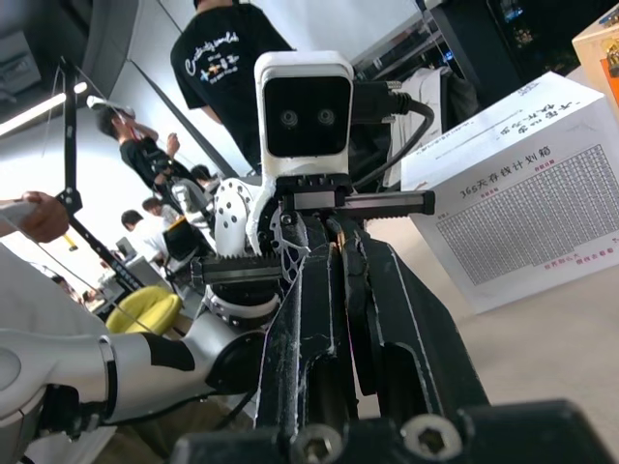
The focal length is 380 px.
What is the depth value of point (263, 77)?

Approximately 0.170 meters.

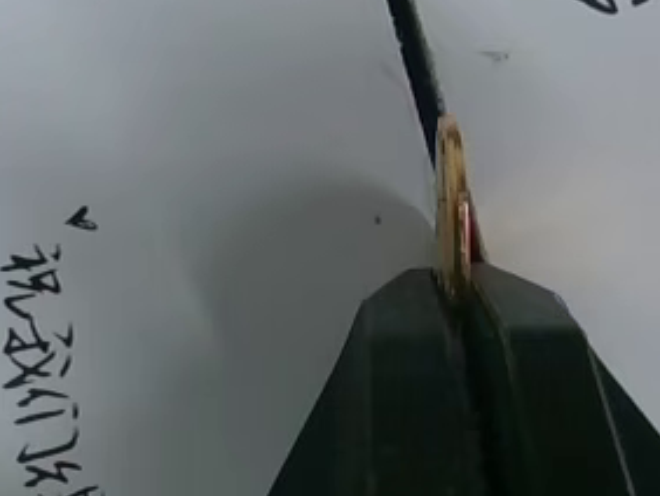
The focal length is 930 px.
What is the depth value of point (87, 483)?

Approximately 0.094 meters.

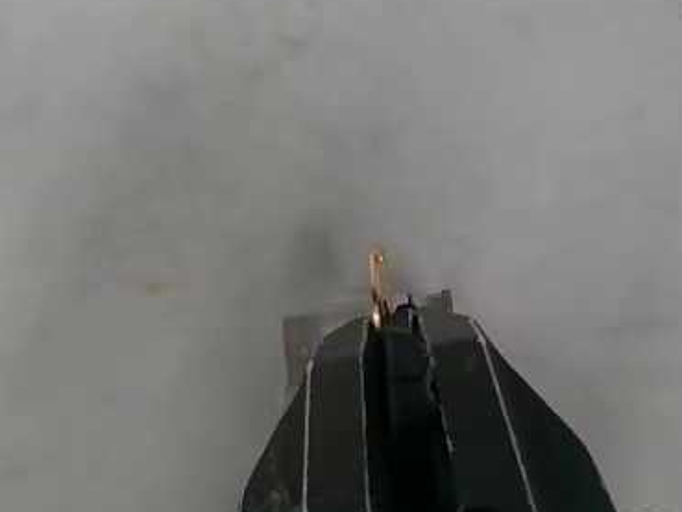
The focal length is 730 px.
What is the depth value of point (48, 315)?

Approximately 0.128 meters.

